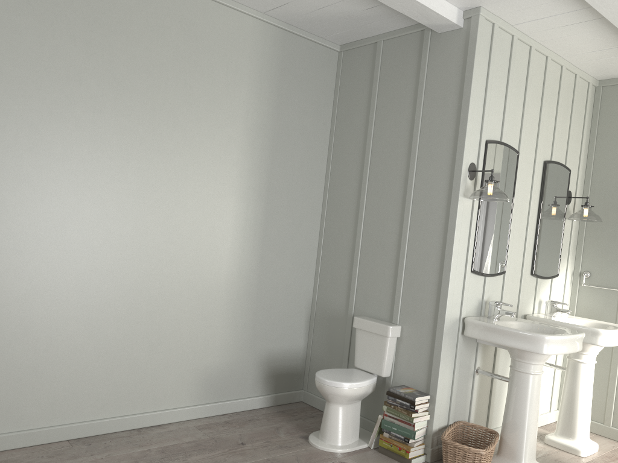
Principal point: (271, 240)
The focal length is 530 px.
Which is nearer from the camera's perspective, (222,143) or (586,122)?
(222,143)

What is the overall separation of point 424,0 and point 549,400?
126 inches

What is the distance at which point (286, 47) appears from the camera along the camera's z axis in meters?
3.80

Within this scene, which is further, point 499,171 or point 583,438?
point 583,438

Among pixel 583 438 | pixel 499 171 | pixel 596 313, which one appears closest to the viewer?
pixel 499 171

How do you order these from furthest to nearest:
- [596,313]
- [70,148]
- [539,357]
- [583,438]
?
[596,313] → [583,438] → [539,357] → [70,148]

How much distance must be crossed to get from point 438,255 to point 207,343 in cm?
161

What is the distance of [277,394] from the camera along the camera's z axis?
13.1 feet

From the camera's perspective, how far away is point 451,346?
3.32 m

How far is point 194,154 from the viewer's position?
341 cm

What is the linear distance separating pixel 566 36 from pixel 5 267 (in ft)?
12.2

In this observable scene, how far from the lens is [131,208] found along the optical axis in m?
3.18

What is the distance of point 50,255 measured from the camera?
291cm

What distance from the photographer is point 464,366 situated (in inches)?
135

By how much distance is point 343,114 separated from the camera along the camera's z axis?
4039 mm

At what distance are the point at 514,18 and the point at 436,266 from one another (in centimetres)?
162

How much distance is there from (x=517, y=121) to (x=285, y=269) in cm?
189

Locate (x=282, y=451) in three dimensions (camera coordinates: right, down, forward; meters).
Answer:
(0.07, 1.27, 3.21)

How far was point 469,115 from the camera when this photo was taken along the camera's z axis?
10.6ft

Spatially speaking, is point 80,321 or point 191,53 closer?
point 80,321

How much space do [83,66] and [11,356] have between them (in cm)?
162

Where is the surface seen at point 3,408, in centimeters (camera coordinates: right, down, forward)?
(-142, 90, 283)

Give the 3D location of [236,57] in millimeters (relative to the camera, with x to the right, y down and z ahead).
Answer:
(-234, -1213, 3545)
